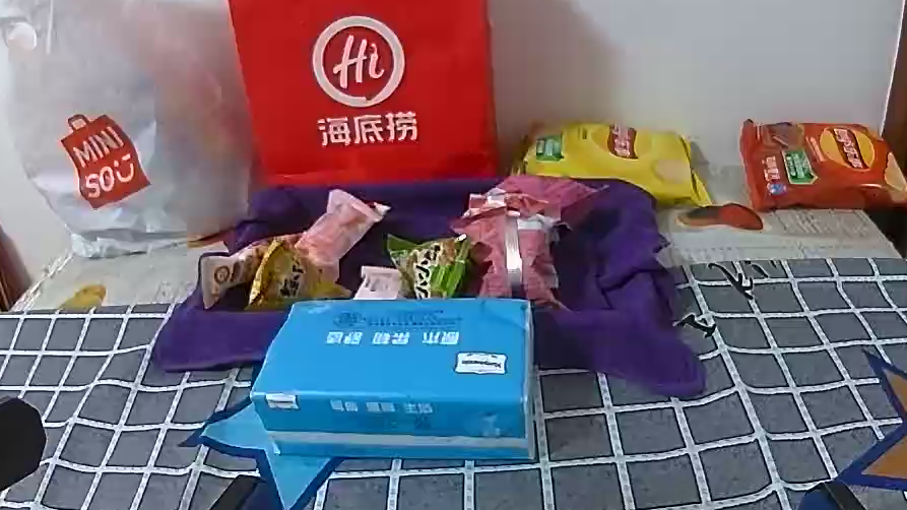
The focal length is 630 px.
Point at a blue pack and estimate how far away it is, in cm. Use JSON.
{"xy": [378, 378], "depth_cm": 32.7}
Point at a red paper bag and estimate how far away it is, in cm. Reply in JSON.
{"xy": [362, 35], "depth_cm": 48.9}
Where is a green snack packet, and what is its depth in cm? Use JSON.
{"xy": [435, 268], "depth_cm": 43.3}
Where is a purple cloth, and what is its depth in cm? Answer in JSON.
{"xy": [616, 327], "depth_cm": 39.5}
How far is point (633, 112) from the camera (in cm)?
64.7
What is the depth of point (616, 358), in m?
0.400
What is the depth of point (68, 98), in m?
0.435
